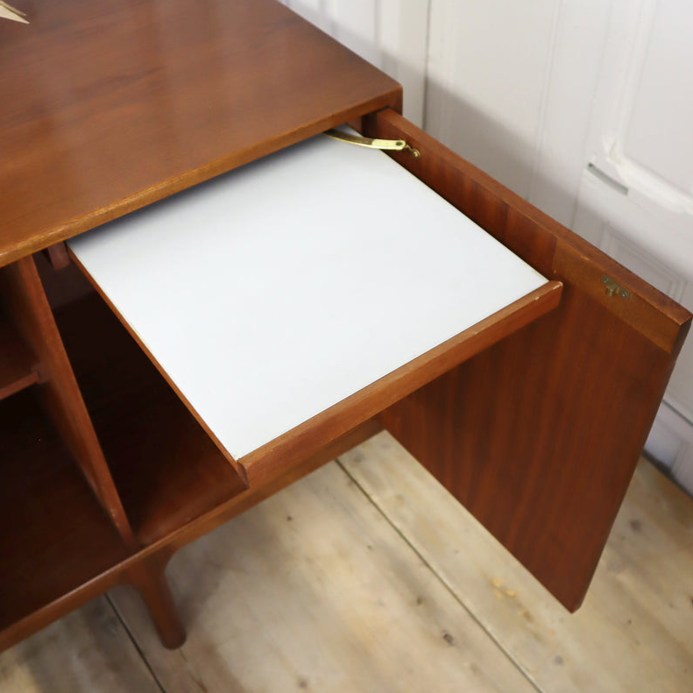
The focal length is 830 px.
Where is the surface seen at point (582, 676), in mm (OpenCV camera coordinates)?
(292, 409, 1032)

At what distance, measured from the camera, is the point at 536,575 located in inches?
40.6

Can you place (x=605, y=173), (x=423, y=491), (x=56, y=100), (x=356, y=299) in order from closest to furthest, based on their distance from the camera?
(x=356, y=299)
(x=56, y=100)
(x=605, y=173)
(x=423, y=491)

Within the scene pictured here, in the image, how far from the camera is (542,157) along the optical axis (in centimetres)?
112

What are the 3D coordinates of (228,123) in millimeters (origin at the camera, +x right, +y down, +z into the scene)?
(-111, -210, 782)

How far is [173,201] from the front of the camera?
792 mm

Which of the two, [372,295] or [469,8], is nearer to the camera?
[372,295]

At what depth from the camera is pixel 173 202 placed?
789mm

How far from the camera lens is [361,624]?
109 cm

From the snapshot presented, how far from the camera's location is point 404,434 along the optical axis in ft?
3.87

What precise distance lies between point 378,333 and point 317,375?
6cm

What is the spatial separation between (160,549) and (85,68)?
53 centimetres

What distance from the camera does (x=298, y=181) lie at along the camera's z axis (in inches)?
31.9

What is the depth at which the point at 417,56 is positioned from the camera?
1.24 m

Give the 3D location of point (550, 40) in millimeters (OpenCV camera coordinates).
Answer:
(250, -374, 1021)

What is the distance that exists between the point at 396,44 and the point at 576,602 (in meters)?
0.80

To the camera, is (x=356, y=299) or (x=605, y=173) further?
(x=605, y=173)

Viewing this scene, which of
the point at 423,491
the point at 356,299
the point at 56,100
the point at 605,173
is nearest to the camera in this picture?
the point at 356,299

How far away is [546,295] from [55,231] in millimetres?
407

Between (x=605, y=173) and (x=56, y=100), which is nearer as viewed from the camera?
(x=56, y=100)

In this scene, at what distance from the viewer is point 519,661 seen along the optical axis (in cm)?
105

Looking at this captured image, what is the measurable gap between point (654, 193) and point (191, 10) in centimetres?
58

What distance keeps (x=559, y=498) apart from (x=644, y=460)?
410 mm
